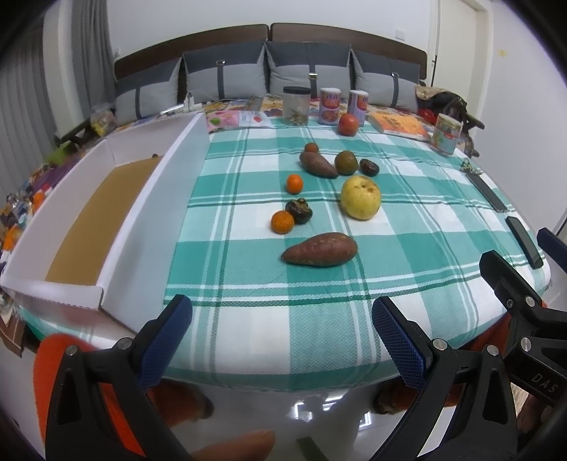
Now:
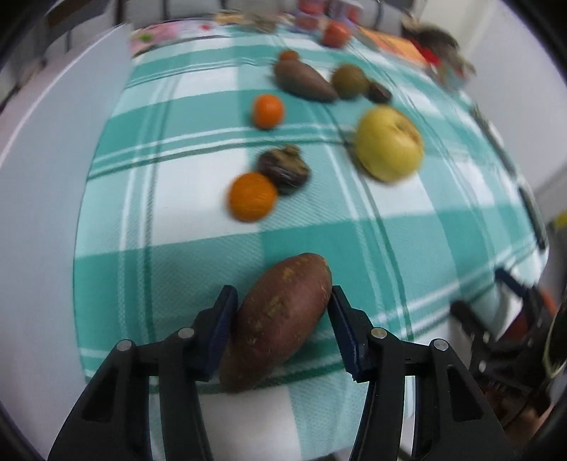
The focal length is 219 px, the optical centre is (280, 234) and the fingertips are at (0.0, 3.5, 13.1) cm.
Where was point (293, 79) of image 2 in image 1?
[310, 164]
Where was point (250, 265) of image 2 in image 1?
[278, 252]
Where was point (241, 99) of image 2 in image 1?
[281, 176]
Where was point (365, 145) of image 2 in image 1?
[343, 198]
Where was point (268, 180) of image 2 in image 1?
[290, 214]
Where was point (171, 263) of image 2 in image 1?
[238, 248]
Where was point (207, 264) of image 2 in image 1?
[257, 250]
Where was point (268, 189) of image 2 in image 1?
[290, 218]
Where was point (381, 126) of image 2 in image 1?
[350, 186]
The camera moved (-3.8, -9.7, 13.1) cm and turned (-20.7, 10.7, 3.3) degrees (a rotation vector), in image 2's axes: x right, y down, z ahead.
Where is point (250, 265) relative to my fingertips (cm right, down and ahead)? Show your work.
Same point in image 1: (278, 252)
Lens distortion: small
Corrected for the turn = (278, 252) rotated by (20.7, -10.7, -3.3) degrees = (234, 172)
Shift in y = 172 - 265 = -93 px
Pixels from centre = 172 - 234 = -62 px
Depth = (focal length * move down - pixels from centre * move ahead) / shift = (219 * (-9.7) - (-62) * 13.1) / (-93) = (-2124.3 - (-812.2)) / (-93) = -1312.1 / (-93) = 14.1 cm
Right of the camera = (x - centre x) * depth / focal length = (250 - 280) * 14.1 / 219 = -1.9 cm
Down from the camera = (y - centre y) * depth / focal length = (265 - 234) * 14.1 / 219 = 2.0 cm
From the fingertips = (right, down, depth) - fingertips = (-1.9, 2.0, 14.1) - (0.0, 3.5, 13.1) = (-1.9, -1.5, 1.0) cm
If I closed now, would that point be between the fingertips? maybe
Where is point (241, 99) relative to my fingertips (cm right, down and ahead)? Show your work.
Same point in image 1: (281, 176)
Lens distortion: too large to triangulate
Depth by eye ≈ 19.9 cm
Right of the camera ≈ -4.2 cm
Down from the camera ≈ -14.4 cm
From the fingertips = (right, down, depth) - fingertips = (-4.2, -14.4, 19.9) - (0.0, 3.5, 13.1) = (-4.2, -17.9, 6.8) cm
If I closed now, would that point be between the fingertips? no
